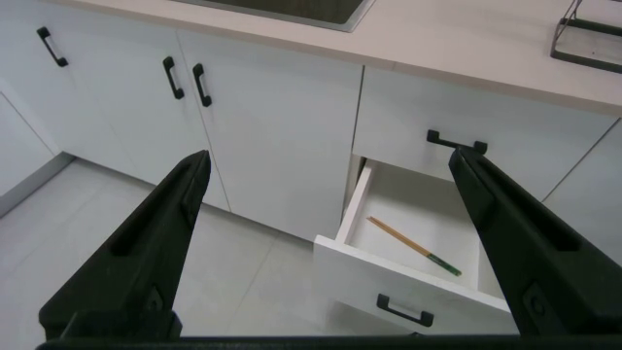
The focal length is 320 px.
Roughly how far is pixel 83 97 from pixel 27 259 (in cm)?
60.3

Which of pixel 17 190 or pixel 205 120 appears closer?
pixel 205 120

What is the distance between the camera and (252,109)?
699 mm

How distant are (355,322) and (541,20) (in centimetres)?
87.2

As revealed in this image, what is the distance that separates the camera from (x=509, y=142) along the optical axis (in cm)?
54.1

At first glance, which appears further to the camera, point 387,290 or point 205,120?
point 205,120

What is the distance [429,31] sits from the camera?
22.62 inches

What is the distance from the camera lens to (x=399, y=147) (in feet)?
2.061

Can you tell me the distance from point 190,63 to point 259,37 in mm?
204

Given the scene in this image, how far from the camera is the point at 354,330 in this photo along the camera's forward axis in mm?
938

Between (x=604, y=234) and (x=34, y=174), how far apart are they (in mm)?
1734

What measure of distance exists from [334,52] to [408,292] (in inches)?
16.81

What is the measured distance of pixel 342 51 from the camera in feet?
1.687

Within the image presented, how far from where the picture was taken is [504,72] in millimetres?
476

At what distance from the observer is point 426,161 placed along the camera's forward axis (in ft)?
2.072

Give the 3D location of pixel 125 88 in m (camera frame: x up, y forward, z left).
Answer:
(0.240, 0.816, 0.480)

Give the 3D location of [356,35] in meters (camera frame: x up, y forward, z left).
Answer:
(0.256, 0.553, -0.079)

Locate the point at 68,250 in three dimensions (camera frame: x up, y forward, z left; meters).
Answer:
(-0.238, 1.088, 0.838)

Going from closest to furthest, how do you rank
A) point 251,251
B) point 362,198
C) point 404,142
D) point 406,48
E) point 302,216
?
1. point 406,48
2. point 404,142
3. point 362,198
4. point 302,216
5. point 251,251

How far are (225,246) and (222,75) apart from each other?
63.1 cm

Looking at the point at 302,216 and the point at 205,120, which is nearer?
the point at 205,120

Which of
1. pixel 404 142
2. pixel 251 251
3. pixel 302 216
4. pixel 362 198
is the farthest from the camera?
pixel 251 251

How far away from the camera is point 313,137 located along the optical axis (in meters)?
0.693
